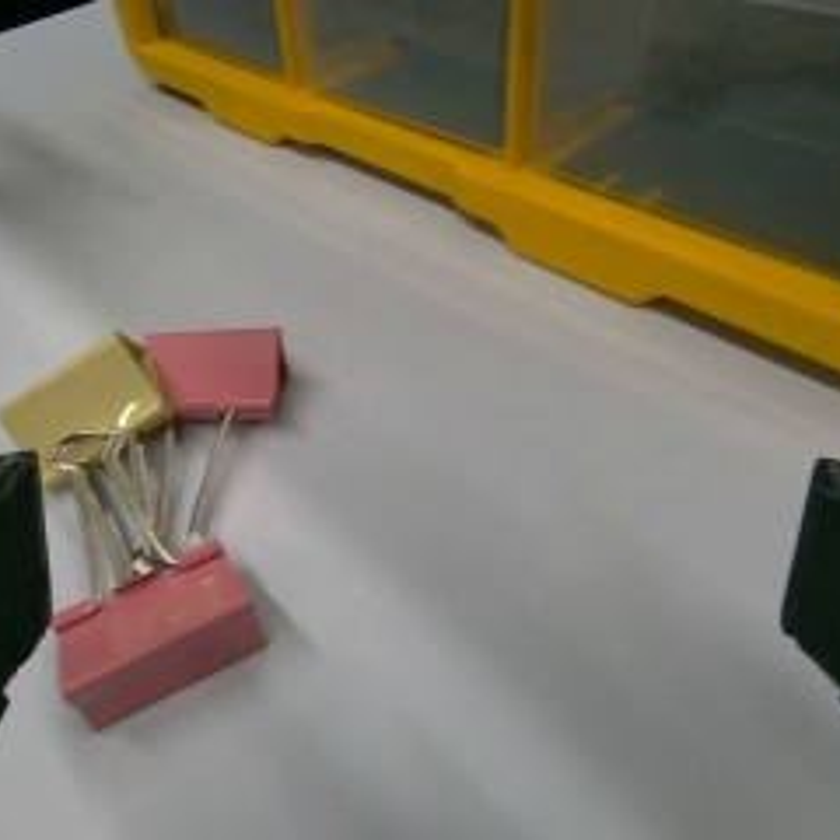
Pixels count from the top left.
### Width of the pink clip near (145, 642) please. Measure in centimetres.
Something like 2.4 centimetres.

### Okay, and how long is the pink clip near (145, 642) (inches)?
I'd say 1.6 inches.

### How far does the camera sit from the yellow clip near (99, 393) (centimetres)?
It's roughly 20.7 centimetres from the lens.

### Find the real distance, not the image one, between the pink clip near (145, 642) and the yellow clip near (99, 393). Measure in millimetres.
Roughly 76 millimetres.

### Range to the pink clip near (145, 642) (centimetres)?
It's 15.9 centimetres away.

